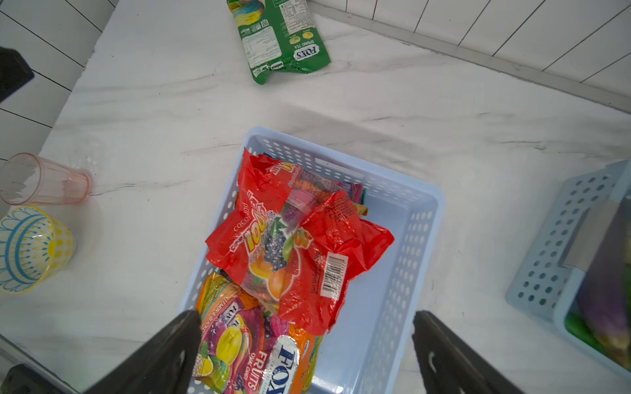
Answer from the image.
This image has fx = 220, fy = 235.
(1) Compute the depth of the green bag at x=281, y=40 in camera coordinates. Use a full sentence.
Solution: From the lens, the green bag at x=281, y=40 is about 37.4 cm away.
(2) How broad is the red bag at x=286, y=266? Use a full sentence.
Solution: The width of the red bag at x=286, y=266 is 15.2 cm.
